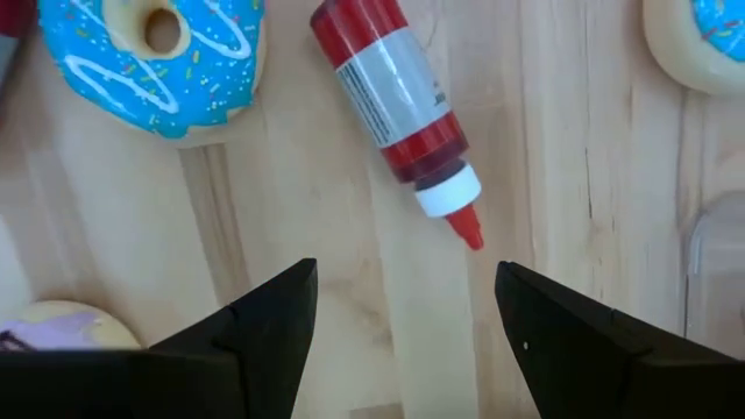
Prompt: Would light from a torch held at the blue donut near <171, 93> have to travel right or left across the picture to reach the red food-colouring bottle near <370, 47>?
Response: right

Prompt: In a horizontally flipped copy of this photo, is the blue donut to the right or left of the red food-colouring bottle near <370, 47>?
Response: right

